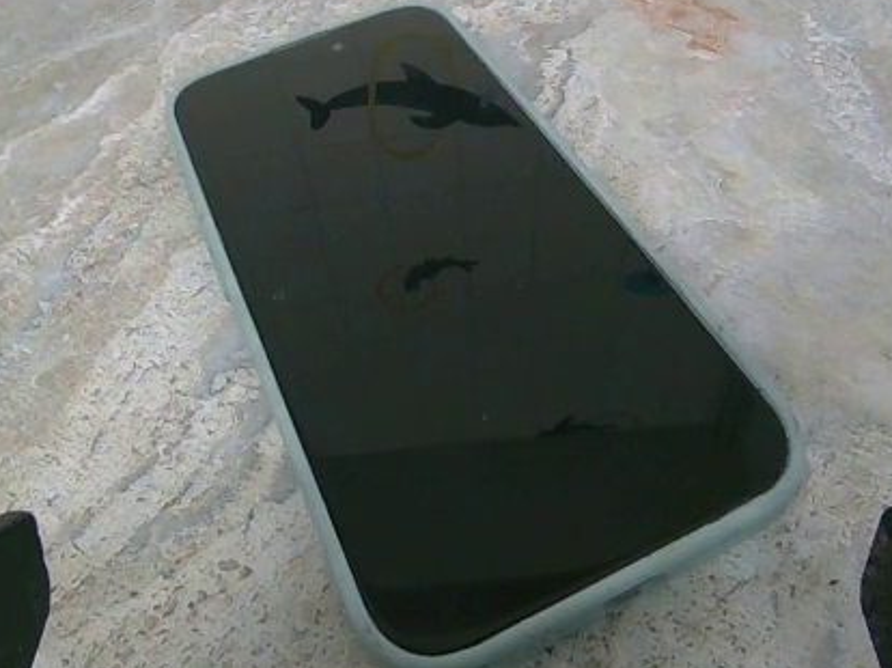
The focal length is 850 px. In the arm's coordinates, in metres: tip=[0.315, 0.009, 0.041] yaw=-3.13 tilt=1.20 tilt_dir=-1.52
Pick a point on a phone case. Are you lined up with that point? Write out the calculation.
Phone case: at (477, 662)
Going straight down, the gripper lands at: (476, 633)
Gap right in the picture ≈ 0.000 m
Gap up in the picture ≈ -0.003 m
Picture right, in the arm's axes = (cos(yaw), sin(yaw)) = (cos(-3.13), sin(-3.13)) = (-1.000, -0.012)
Picture up, in the arm's axes = (-sin(yaw), cos(yaw)) = (0.012, -1.000)
Move = gap right × picture right + gap up × picture up = 0.000 × (-1.000, -0.012) + (-0.003) × (0.012, -1.000) = (0.000, 0.003) m
Goal = tip + move = (0.315, 0.009) + (0.000, 0.003) = (0.315, 0.012) m
Distance to move = √(0.000² + 0.003²) = 0.003 m
Lined up (within 0.02 m)? 0.003 < 0.02, so yes
